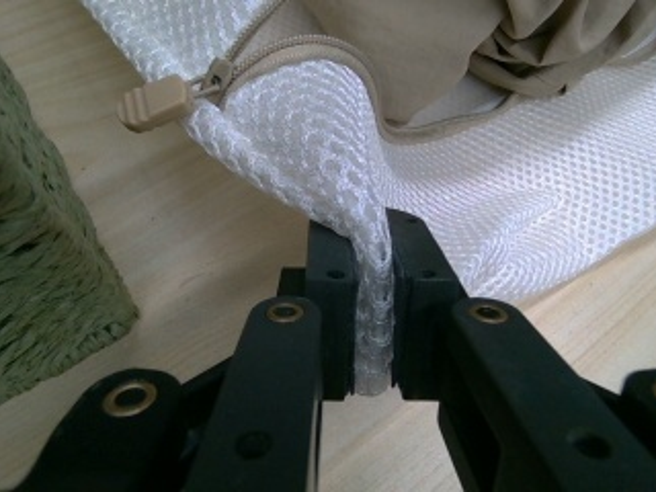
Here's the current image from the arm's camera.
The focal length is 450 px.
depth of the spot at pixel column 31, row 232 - 2.8 in
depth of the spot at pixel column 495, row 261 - 6.3 in
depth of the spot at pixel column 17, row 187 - 2.4 in
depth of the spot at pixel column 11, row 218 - 2.6 in
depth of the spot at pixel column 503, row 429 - 2.2 in
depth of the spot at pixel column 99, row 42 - 6.9 in
